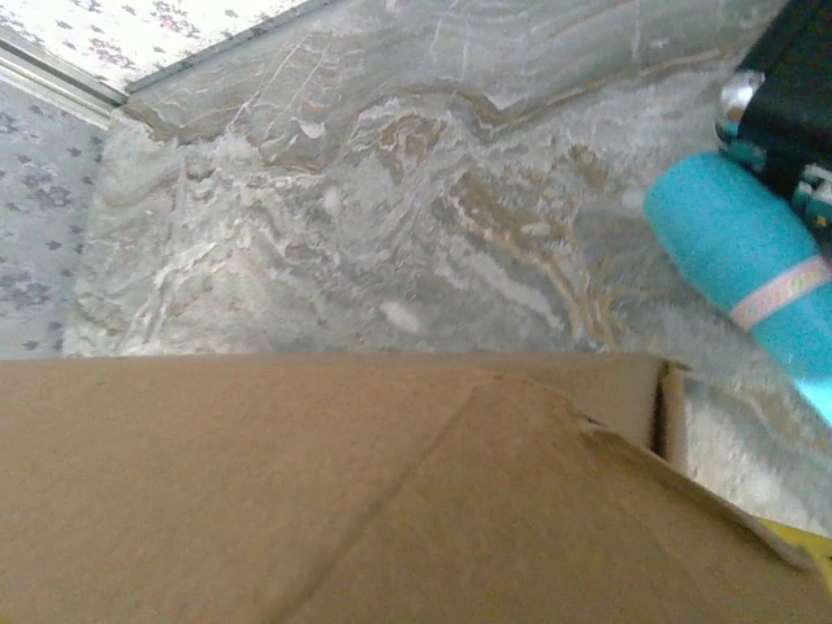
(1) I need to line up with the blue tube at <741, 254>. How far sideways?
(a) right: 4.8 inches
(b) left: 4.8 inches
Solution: (a) right: 4.8 inches
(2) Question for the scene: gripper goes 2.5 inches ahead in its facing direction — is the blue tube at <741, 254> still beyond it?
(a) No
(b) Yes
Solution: (b) Yes
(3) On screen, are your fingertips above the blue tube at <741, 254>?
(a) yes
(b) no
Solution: (b) no
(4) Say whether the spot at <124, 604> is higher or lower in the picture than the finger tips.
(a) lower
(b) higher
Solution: (a) lower
